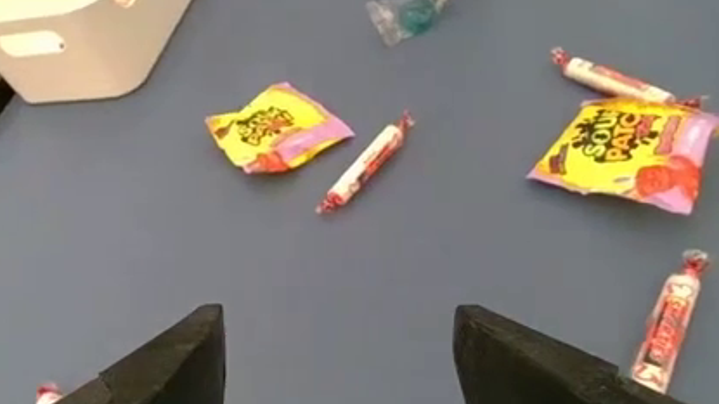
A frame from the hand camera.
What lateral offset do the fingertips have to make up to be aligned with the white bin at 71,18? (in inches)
Maybe 6.7 inches to the left.
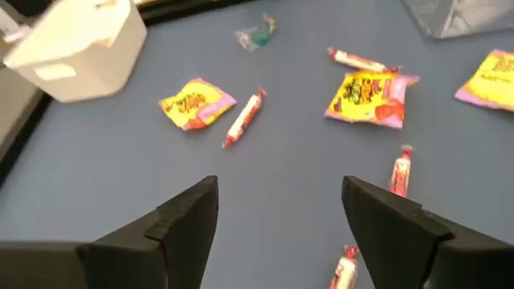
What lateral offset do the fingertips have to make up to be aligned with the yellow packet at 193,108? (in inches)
Maybe 3.6 inches to the left.
